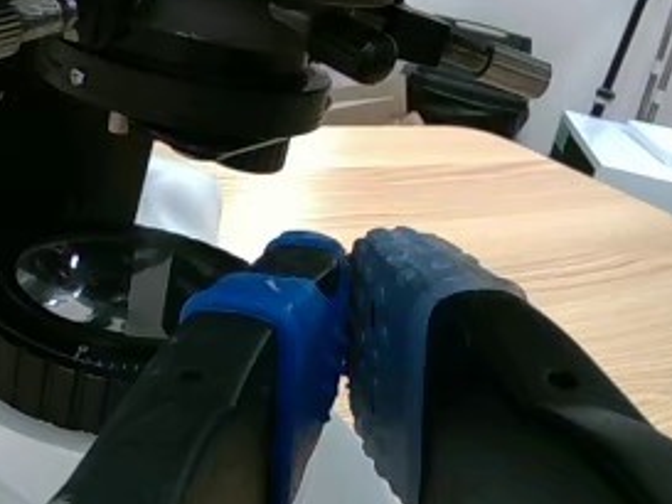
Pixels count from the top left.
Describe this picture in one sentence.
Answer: A gripper with blue textured fingertips is held in front of a black microscope, with a light wood-grain tabletop behind it.
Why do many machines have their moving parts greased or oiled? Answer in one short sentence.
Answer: Lubrication reduces friction and wear between parts that rub together.
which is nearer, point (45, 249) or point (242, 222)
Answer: That would be point (45, 249).
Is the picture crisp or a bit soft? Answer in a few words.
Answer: A bit soft and blurry
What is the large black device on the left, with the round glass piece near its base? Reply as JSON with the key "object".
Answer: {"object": "microscope"}
